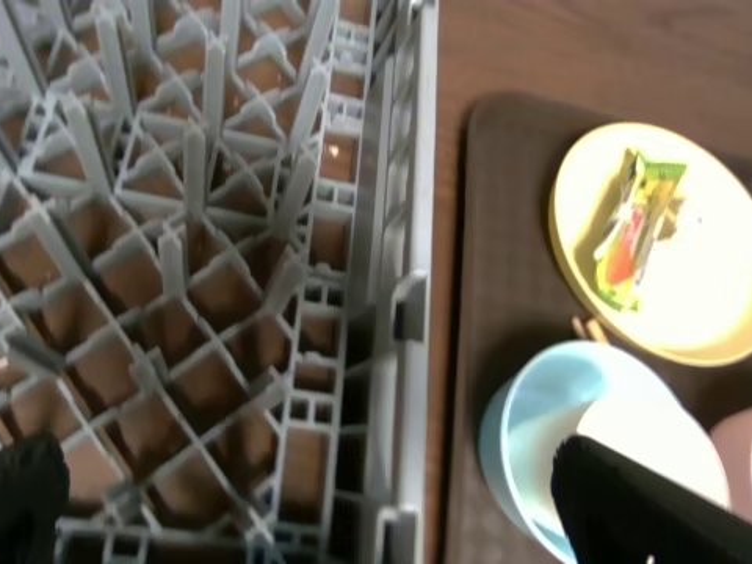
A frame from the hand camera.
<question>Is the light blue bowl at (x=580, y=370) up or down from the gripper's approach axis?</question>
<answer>down</answer>
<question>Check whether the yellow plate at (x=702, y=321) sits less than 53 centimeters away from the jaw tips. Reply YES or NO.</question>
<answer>YES</answer>
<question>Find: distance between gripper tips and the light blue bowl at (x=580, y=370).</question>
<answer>about 26.0 centimeters</answer>
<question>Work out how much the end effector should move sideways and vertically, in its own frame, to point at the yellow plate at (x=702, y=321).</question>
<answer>28.4 centimeters right, 11.1 centimeters down</answer>
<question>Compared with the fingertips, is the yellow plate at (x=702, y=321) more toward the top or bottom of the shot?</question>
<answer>top</answer>
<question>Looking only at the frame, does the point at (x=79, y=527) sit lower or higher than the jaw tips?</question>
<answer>lower</answer>
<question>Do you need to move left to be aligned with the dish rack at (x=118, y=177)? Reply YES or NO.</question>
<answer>YES</answer>
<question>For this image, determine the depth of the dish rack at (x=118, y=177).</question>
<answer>about 30.1 centimeters</answer>
